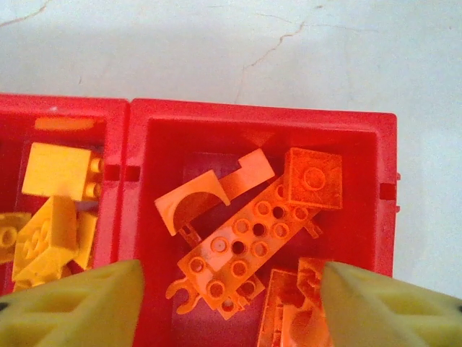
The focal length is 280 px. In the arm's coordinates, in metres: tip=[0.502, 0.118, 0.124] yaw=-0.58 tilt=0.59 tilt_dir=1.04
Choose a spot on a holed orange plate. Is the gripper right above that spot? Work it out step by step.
Holed orange plate: at (245, 242)
Spot straight below the gripper: (236, 248)
Offset right in the picture ~ 0.005 m
Offset up in the picture ~ 0.003 m
Picture right, in the arm's axes = (cos(yaw), sin(yaw)) = (cos(-0.58), sin(-0.58)) = (0.836, -0.548)
Picture up, in the arm's axes = (-sin(yaw), cos(yaw)) = (0.548, 0.836)
Move = offset right * picture right + offset up * picture up = 0.005 * (0.836, -0.548) + 0.003 * (0.548, 0.836) = (0.006, 0.000) m
Target = tip + move = (0.502, 0.118) + (0.006, 0.000) = (0.508, 0.118) m
Length of the move = sqrt(0.006**2 + 0.000**2) = 0.006 m
Lined up (within 0.02 m)? 0.006 < 0.02, so yes
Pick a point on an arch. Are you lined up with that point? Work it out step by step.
Arch: at (191, 202)
Spot straight below the gripper: (236, 248)
Offset right in the picture ~ -0.023 m
Offset up in the picture ~ 0.024 m
Picture right, in the arm's axes = (cos(yaw), sin(yaw)) = (cos(-0.58), sin(-0.58)) = (0.836, -0.548)
Picture up, in the arm's axes = (-sin(yaw), cos(yaw)) = (0.548, 0.836)
Move = offset right * picture right + offset up * picture up = -0.023 * (0.836, -0.548) + 0.024 * (0.548, 0.836) = (-0.006, 0.033) m
Target = tip + move = (0.502, 0.118) + (-0.006, 0.033) = (0.496, 0.151) m
Length of the move = sqrt((-0.006)**2 + 0.033**2) = 0.034 m
Lined up (within 0.02 m)? 0.034 >= 0.02, so no
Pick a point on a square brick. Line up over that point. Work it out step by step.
Square brick: at (312, 179)
Spot straight below the gripper: (236, 248)
Offset right in the picture ~ 0.041 m
Offset up in the picture ~ 0.038 m
Picture right, in the arm's axes = (cos(yaw), sin(yaw)) = (cos(-0.58), sin(-0.58)) = (0.836, -0.548)
Picture up, in the arm's axes = (-sin(yaw), cos(yaw)) = (0.548, 0.836)
Move = offset right * picture right + offset up * picture up = 0.041 * (0.836, -0.548) + 0.038 * (0.548, 0.836) = (0.055, 0.009) m
Target = tip + move = (0.502, 0.118) + (0.055, 0.009) = (0.557, 0.127) m
Length of the move = sqrt(0.055**2 + 0.009**2) = 0.056 m
Lined up to begin with (within 0.02 m)? 0.056 >= 0.02, so no
